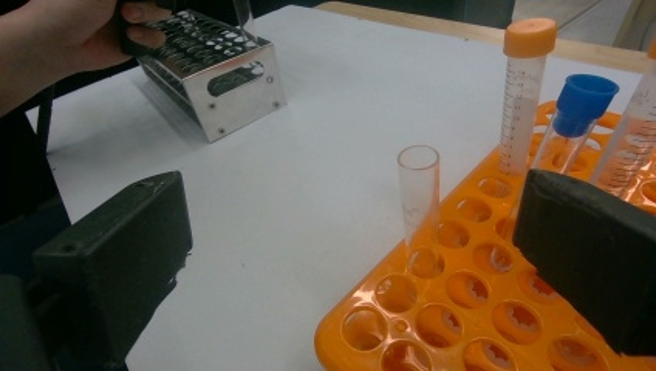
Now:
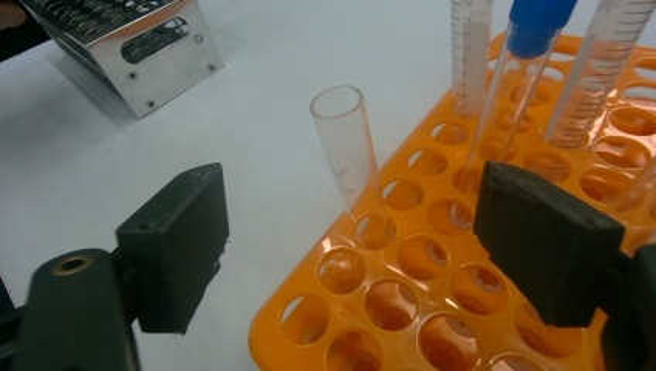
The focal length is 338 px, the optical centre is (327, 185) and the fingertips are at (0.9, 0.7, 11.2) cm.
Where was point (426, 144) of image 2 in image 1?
[472, 194]
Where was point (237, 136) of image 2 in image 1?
[295, 167]
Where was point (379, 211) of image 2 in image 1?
[431, 246]
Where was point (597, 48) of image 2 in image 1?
[633, 125]
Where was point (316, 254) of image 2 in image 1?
[376, 275]
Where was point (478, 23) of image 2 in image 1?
[528, 99]
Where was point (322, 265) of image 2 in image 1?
[380, 285]
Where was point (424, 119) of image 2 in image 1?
[472, 172]
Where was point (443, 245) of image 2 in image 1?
[485, 281]
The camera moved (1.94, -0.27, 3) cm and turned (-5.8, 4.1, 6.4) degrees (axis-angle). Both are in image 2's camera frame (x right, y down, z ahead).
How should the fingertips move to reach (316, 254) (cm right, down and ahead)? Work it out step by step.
Match in image 1: (376, 275)
Lens distortion: small
Without the rotation = (376, 275) rotated by (5.8, -4.1, -6.4) degrees = (358, 234)
Disparity in x = 358 − 316 = 42 px
Pixels from centre = 358 − 327 = 31 px
Depth = (focal length × move right − pixels from centre × move ahead) ÷ disparity = (338 × 1.94 − 31 × 3) ÷ 42 = (655.72 − 93) ÷ 42 = 562.72 ÷ 42 = 13.4 cm
Right of the camera = (x − centre x) × depth ÷ focal length = (316 − 327) × 13.4 ÷ 338 = -0.4 cm
Down from the camera = (y − centre y) × depth ÷ focal length = (254 − 185) × 13.4 ÷ 338 = 2.7 cm
Offset = (right, down, depth) − fingertips = (-0.4, 2.7, 13.4) − (0.9, 0.7, 11.2) = (-1.3, 2.0, 2.2) cm
If I closed now, would that point be between the fingertips? no
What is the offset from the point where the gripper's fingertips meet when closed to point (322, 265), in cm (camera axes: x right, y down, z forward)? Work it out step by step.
Match in image 1: (380, 285)
Lens distortion: small
Without the rotation = (380, 285) rotated by (5.8, -4.1, -6.4) degrees = (363, 243)
Disparity in x = 363 − 322 = 41 px
Pixels from centre = 363 − 327 = 36 px
Depth = (focal length × move right − pixels from centre × move ahead) ÷ disparity = (338 × 1.94 − 36 × 3) ÷ 41 = (655.72 − 108) ÷ 41 = 547.72 ÷ 41 = 13.4 cm
Right of the camera = (x − centre x) × depth ÷ focal length = (322 − 327) × 13.4 ÷ 338 = -0.2 cm
Down from the camera = (y − centre y) × depth ÷ focal length = (265 − 185) × 13.4 ÷ 338 = 3.2 cm
Offset = (right, down, depth) − fingertips = (-0.2, 3.2, 13.4) − (0.9, 0.7, 11.2) = (-1.1, 2.5, 2.2) cm
If I closed now, would that point be between the fingertips? no
